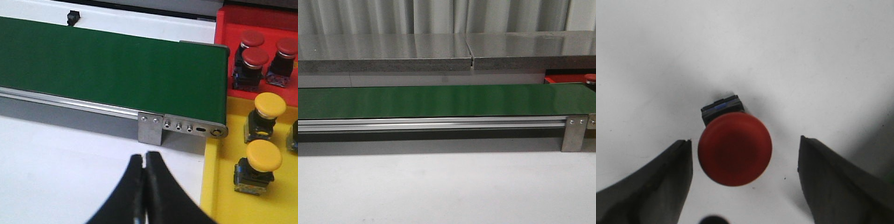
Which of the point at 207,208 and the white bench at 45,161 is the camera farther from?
the white bench at 45,161

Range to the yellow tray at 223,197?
0.37 metres

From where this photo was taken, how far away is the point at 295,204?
0.36 metres

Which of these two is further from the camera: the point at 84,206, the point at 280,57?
the point at 280,57

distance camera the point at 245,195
0.37 metres

